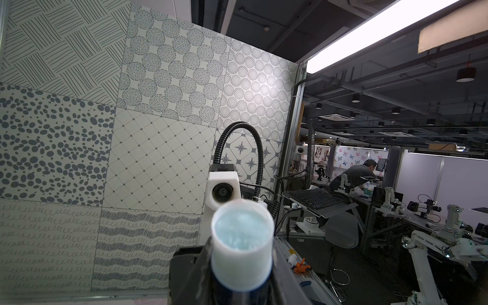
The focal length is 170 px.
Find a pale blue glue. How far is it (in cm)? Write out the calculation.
Location: (243, 231)
Edge pixels: (214, 229), (270, 231)
Apparent span = √((270 - 214)² + (231 - 229)²) = 56 px
Real span ≈ 2.1 cm
Distance = focal length · real span / apparent span = 170 · 2.1 / 56 = 6.4 cm
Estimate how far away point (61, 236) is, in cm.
59.6
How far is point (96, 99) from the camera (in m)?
0.596
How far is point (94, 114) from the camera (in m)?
0.597
